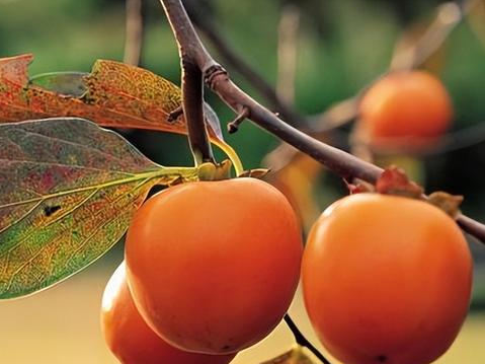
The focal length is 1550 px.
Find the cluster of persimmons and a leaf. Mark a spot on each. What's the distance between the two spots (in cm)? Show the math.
Cluster of persimmons: pixel (262, 260), depth ≈ 60.3 cm
Leaf: pixel (64, 97), depth ≈ 65.5 cm
Difference across the image ≈ 10.7 cm
Depth difference = 65.5 − 60.3 = 5.2 cm
Total distance = √(difference across the image² + depth difference²) = √(10.7² + 5.2²) = 11.9 cm
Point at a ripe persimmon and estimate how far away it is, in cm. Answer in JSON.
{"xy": [387, 282], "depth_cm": 58.3}
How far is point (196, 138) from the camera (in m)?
0.640
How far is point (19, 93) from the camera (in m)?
0.660
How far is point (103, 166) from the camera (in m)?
0.634
